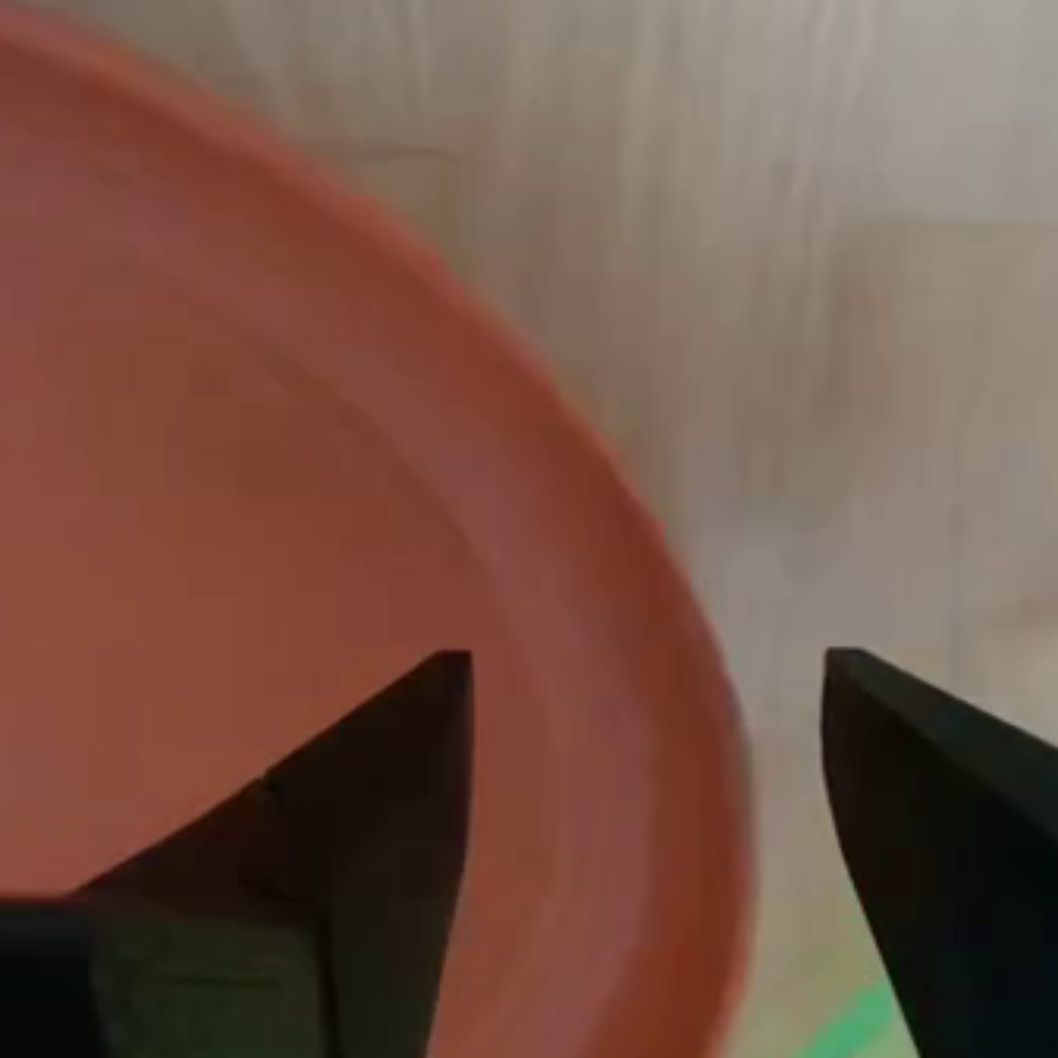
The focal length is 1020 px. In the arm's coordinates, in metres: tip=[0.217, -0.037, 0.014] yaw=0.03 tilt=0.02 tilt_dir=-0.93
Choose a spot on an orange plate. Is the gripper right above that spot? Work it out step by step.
Orange plate: pixel (54, 450)
Where the gripper would land: (626, 598)
Gap right in the image ≈ -0.066 m
Gap up in the image ≈ 0.021 m
Image right, in the arm's axes = (cos(yaw), sin(yaw)) = (cos(0.03), sin(0.03)) = (1.000, 0.030)
Image up, in the arm's axes = (-sin(yaw), cos(yaw)) = (-0.030, 1.000)
Move = gap right * image right + gap up * image up = -0.066 * (1.000, 0.030) + 0.021 * (-0.030, 1.000) = (-0.067, 0.019) m
New position = tip + move = (0.217, -0.037) + (-0.067, 0.019) = (0.150, -0.018) m
Length of the move = sqrt((-0.067)^2 + 0.019^2) = 0.070 m
Lined up (within 0.02 m)? 0.070 >= 0.02, so no
